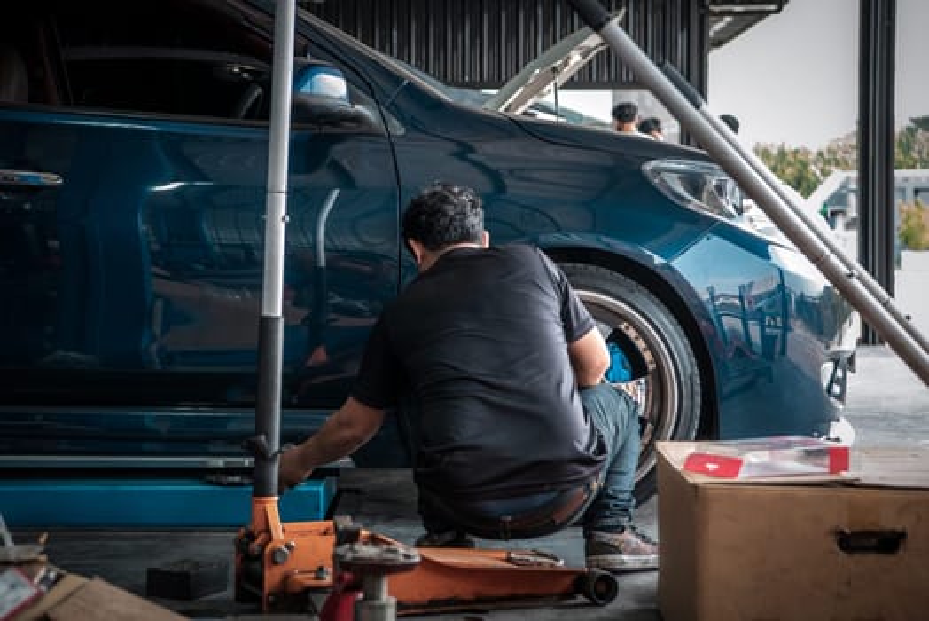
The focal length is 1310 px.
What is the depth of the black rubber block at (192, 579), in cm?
318.4
